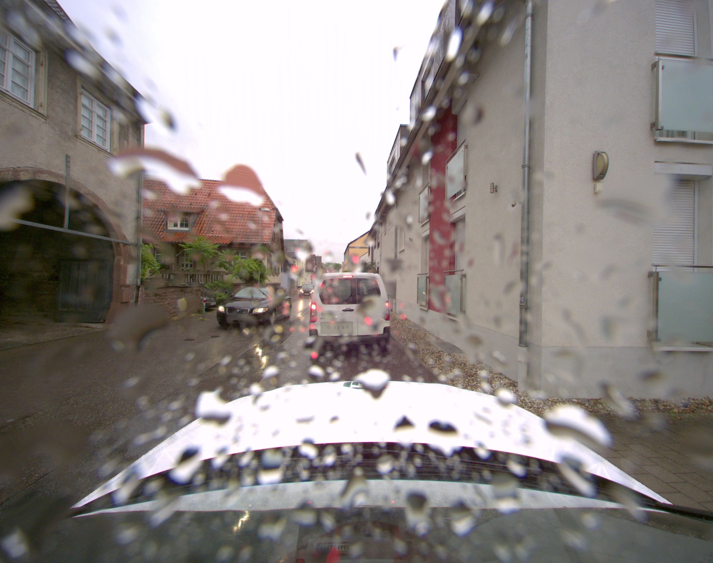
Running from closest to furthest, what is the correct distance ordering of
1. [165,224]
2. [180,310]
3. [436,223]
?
[436,223], [180,310], [165,224]

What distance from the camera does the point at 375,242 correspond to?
82.1 feet

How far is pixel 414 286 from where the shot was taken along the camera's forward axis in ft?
33.7

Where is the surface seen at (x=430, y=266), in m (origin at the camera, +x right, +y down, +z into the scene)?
(2.16, -0.41, 8.39)

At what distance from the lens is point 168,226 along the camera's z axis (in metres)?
18.7

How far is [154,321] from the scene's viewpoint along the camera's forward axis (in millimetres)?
9507

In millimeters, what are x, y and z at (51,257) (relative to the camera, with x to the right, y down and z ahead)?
(-9553, -669, 8229)

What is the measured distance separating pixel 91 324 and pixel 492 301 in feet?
36.5

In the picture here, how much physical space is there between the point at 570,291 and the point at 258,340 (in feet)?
27.6

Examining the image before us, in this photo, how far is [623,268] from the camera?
12.4 ft

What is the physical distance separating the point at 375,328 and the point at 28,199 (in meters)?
11.3

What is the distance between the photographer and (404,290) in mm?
12056

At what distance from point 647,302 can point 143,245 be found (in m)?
13.2

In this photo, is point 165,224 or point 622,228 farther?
point 165,224

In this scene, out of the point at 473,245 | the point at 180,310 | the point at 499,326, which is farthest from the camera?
the point at 180,310

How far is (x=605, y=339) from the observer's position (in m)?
3.73

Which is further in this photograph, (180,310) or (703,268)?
(180,310)

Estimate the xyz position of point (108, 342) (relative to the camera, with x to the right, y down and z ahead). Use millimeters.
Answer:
(-6021, 1460, 6349)

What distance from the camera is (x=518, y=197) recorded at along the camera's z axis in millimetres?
4030

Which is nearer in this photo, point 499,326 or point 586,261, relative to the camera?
point 586,261

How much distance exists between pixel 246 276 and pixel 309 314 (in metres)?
13.1

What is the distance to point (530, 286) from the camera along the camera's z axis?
12.6 feet

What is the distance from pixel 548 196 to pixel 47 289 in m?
13.1
